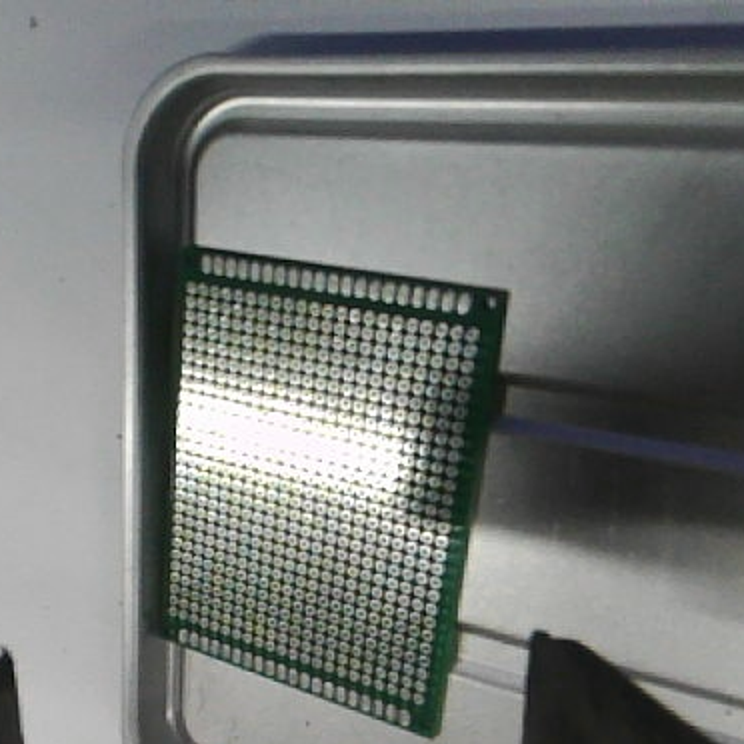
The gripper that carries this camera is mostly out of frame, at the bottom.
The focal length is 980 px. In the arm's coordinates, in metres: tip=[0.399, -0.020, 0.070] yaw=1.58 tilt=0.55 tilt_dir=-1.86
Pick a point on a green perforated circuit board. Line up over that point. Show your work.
Green perforated circuit board: at (341, 389)
Where the gripper would land: (451, 579)
Offset right in the image: about -0.020 m
Offset up in the image: about 0.031 m
Image right, in the arm's axes = (cos(yaw), sin(yaw)) = (cos(1.58), sin(1.58)) = (-0.009, 1.000)
Image up, in the arm's axes = (-sin(yaw), cos(yaw)) = (-1.000, -0.009)
Move = offset right * image right + offset up * image up = -0.020 * (-0.009, 1.000) + 0.031 * (-1.000, -0.009) = (-0.031, -0.020) m
Target = tip + move = (0.399, -0.020) + (-0.031, -0.020) = (0.368, -0.040) m
Length of the move = sqrt((-0.031)^2 + (-0.020)^2) = 0.037 m
Lined up before moving (within 0.02 m)? 0.037 >= 0.02, so no
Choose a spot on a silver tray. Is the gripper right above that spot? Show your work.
Silver tray: at (683, 211)
Where the gripper would land: (451, 579)
Offset right in the image: about 0.033 m
Offset up in the image: about 0.059 m
Image right, in the arm's axes = (cos(yaw), sin(yaw)) = (cos(1.58), sin(1.58)) = (-0.009, 1.000)
Image up, in the arm's axes = (-sin(yaw), cos(yaw)) = (-1.000, -0.009)
Move = offset right * image right + offset up * image up = 0.033 * (-0.009, 1.000) + 0.059 * (-1.000, -0.009) = (-0.059, 0.032) m
Target = tip + move = (0.399, -0.020) + (-0.059, 0.032) = (0.340, 0.012) m
Length of the move = sqrt((-0.059)^2 + 0.032^2) = 0.067 m
Lined up (within 0.02 m)? 0.067 >= 0.02, so no
